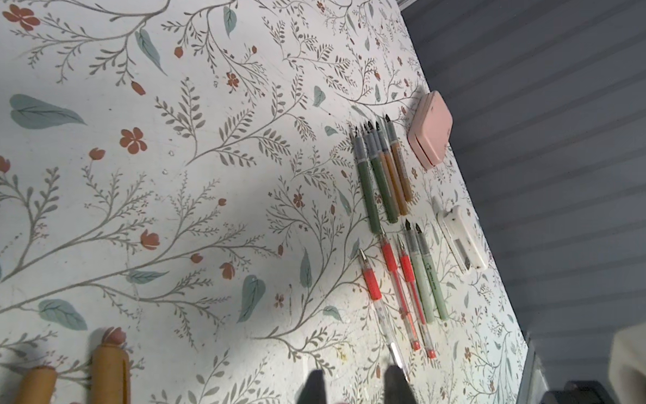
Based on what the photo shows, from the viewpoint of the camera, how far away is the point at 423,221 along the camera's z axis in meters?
0.518

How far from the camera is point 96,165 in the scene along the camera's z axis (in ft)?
0.722

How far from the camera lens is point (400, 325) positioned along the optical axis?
0.402 m

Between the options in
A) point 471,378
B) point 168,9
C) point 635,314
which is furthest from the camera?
point 635,314

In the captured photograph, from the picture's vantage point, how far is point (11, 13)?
0.681 feet

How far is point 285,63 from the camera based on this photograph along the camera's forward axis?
1.238 feet

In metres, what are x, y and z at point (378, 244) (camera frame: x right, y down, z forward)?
(0.064, 0.044, 0.415)

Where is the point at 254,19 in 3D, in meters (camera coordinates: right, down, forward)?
(-0.066, -0.170, 0.359)

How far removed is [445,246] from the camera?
0.549 metres

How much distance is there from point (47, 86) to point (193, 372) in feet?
0.564

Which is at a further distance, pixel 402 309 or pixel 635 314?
pixel 635 314

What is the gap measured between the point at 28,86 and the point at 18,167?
43 millimetres

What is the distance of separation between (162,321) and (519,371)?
24.72 inches

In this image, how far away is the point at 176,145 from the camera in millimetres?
260

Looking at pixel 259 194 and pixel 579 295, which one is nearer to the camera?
pixel 259 194

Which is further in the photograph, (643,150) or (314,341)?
(643,150)

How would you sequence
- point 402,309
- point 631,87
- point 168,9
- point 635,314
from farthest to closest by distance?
1. point 635,314
2. point 631,87
3. point 402,309
4. point 168,9

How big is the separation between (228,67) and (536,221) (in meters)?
0.646

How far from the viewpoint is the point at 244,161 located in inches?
11.87

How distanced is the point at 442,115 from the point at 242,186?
0.449 m

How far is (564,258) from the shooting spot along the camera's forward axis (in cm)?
67.9

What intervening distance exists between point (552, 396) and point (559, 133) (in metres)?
0.637

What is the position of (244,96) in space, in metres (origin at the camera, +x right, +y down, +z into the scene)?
(-0.067, -0.087, 0.321)
